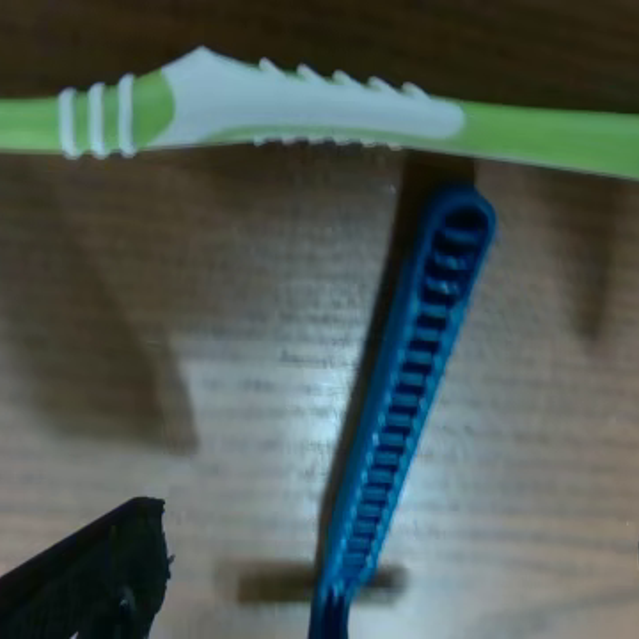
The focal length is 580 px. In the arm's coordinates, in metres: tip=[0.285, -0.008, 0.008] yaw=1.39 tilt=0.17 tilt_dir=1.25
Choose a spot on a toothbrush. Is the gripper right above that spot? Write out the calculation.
Toothbrush: pixel (213, 100)
Where the gripper would land: (376, 464)
Gap right in the image ≈ -0.021 m
Gap up in the image ≈ 0.065 m
Image right, in the arm's axes = (cos(yaw), sin(yaw)) = (cos(1.39), sin(1.39)) = (0.180, 0.984)
Image up, in the arm's axes = (-sin(yaw), cos(yaw)) = (-0.984, 0.180)
Move = gap right * image right + gap up * image up = -0.021 * (0.180, 0.984) + 0.065 * (-0.984, 0.180) = (-0.068, -0.009) m
Target = tip + move = (0.285, -0.008) + (-0.068, -0.009) = (0.217, -0.017) m
Length of the move = sqrt((-0.068)^2 + (-0.009)^2) = 0.069 m
Lined up (within 0.02 m)? 0.069 >= 0.02, so no
